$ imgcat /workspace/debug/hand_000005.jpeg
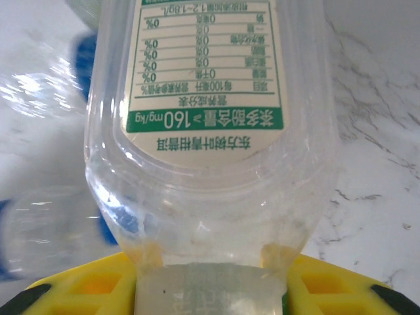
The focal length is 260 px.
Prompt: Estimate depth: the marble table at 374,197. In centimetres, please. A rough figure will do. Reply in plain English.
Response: Approximately 15 cm.

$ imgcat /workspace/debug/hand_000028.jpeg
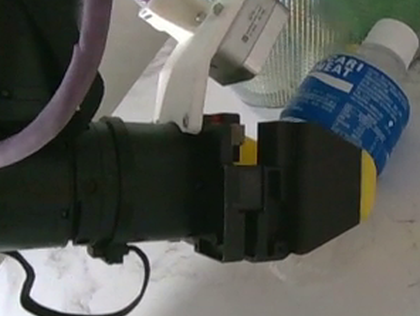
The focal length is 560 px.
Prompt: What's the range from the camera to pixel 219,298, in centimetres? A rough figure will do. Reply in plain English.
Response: Maybe 35 cm.

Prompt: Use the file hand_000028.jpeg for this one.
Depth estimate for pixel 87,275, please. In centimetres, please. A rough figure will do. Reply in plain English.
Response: 48 cm from the camera.

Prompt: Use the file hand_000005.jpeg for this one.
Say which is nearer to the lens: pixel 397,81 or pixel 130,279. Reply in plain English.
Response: Pixel 130,279 is closest.

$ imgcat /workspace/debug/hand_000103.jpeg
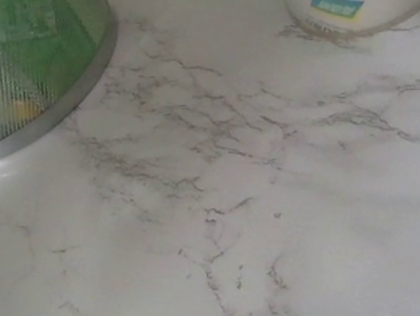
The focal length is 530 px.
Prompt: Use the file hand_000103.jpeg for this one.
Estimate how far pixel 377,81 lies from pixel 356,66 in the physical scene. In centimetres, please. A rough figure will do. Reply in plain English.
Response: Close to 2 cm.

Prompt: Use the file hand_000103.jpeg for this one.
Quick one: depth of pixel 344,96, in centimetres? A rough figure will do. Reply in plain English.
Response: 33 cm, roughly.

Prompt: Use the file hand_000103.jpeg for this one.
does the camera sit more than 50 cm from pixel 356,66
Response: nope

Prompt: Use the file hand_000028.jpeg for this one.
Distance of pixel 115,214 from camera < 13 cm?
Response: nope

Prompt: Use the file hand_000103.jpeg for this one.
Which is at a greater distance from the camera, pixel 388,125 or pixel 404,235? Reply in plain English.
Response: Pixel 388,125, it's more distant.

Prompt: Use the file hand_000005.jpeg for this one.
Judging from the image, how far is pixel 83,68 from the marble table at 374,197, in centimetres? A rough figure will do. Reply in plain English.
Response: I get 21 cm.

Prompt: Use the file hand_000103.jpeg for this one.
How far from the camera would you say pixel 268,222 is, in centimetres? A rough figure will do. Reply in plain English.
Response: The camera is 29 cm from pixel 268,222.

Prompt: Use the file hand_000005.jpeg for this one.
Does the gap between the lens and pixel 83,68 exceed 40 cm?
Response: nope

